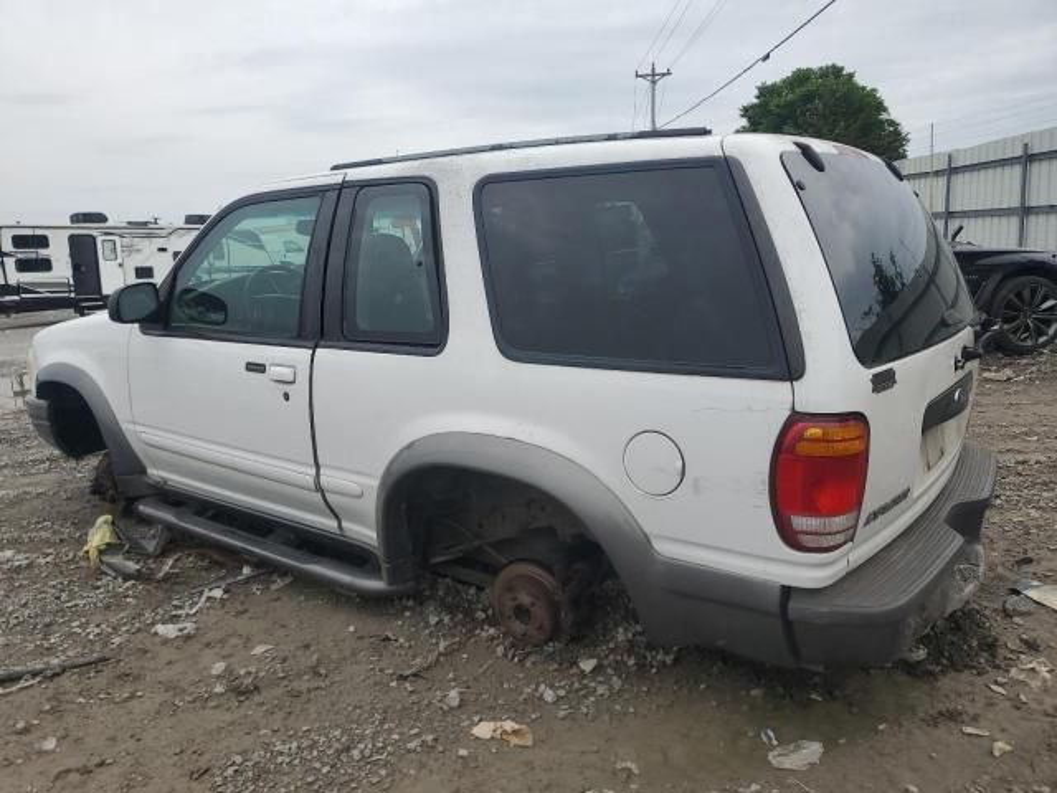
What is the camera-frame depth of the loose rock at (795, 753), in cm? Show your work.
Edges: (769, 762), (824, 749)
Real size across the view ≈ 17.3 cm
Apparent size = √((824 - 769)² + (762 - 749)²) = 57 px
Focal length ≈ 860 px
Depth = focal length × real size / apparent size = 860 × 17.3 / 57 = 261.0 cm
